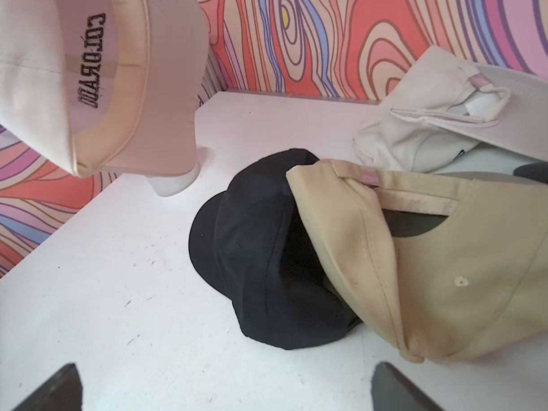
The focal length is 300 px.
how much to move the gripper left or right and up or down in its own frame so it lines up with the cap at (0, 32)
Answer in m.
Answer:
The gripper should go 0.118 m left and 0.094 m up.
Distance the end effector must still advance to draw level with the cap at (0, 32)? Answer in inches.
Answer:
Around 4.3 in forward.
